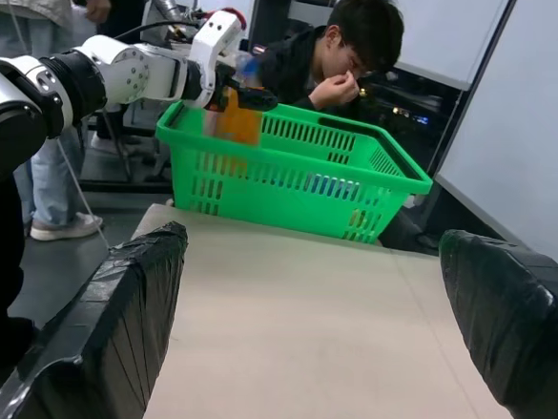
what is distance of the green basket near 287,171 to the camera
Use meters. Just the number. 0.544
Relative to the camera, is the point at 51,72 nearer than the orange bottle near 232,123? Yes
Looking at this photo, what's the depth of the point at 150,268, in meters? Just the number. 0.074
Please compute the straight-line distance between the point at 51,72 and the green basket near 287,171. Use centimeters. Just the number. 32.1
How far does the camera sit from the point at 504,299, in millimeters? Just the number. 74
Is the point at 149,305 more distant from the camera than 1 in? Yes
